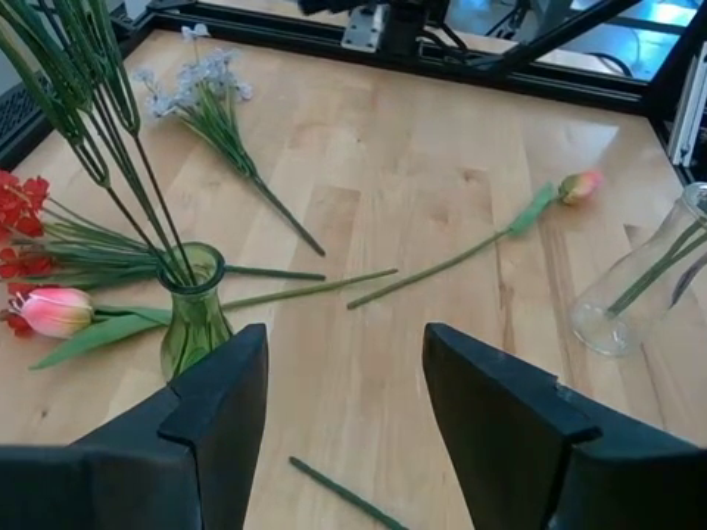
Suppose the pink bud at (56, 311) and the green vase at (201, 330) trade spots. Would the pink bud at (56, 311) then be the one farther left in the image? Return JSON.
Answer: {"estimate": "no"}
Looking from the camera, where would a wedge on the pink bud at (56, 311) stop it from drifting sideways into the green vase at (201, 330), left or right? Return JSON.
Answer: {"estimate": "right"}
